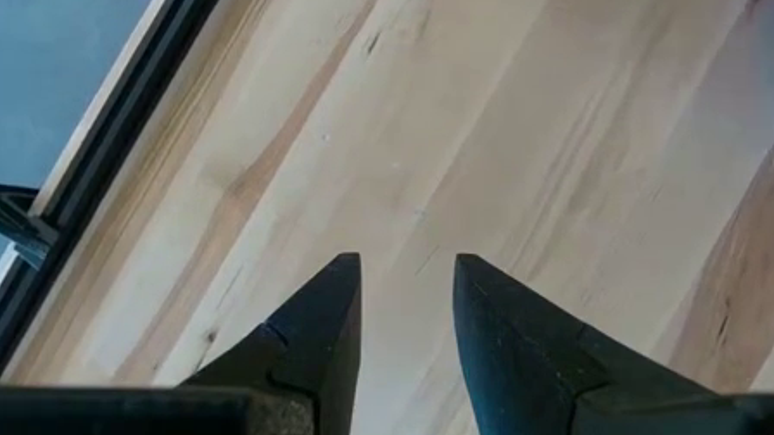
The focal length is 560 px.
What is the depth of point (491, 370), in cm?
8.3
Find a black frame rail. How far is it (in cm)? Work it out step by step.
Location: (0, 330)
Edge pixels: (100, 113), (137, 135)
Size in pixels = √((137 − 100)² + (135 − 113)²) = 43 px
True size ≈ 2.6 cm
Distance from the camera = focal length × true size ÷ size in pixels = 560 × 2.6 ÷ 43 = 33.9 cm
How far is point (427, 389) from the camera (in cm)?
30.0
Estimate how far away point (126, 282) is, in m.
0.35
